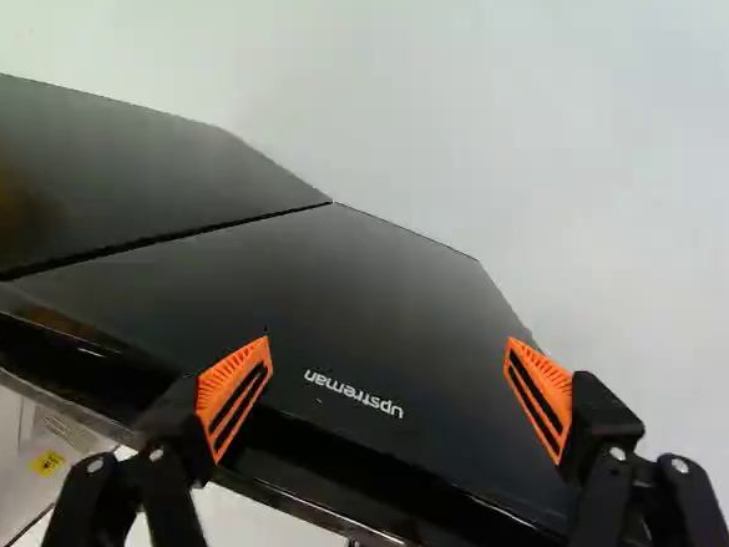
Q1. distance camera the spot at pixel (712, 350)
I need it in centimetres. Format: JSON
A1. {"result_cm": 80.0}

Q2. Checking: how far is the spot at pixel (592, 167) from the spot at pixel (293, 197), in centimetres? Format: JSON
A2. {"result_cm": 76.1}

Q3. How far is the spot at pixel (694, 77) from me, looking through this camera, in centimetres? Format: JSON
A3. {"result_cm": 64.2}

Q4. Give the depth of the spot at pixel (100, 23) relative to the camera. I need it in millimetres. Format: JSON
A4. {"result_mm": 884}

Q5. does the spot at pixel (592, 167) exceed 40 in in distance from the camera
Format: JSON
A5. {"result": false}

